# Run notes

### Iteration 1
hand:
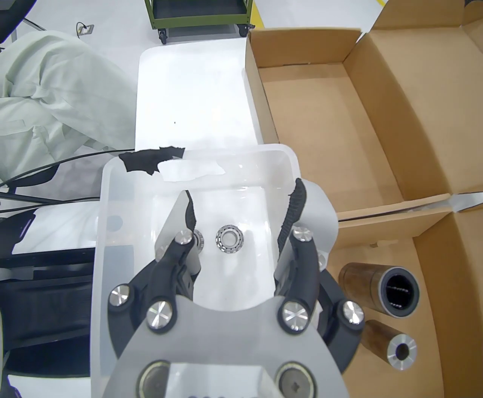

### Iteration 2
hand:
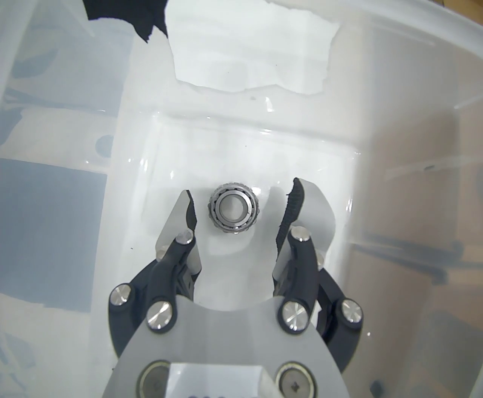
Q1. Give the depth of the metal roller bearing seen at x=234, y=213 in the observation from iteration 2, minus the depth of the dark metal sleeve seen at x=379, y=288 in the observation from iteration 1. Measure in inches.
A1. -1.7

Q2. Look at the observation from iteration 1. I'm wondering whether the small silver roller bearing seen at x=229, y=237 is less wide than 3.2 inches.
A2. yes

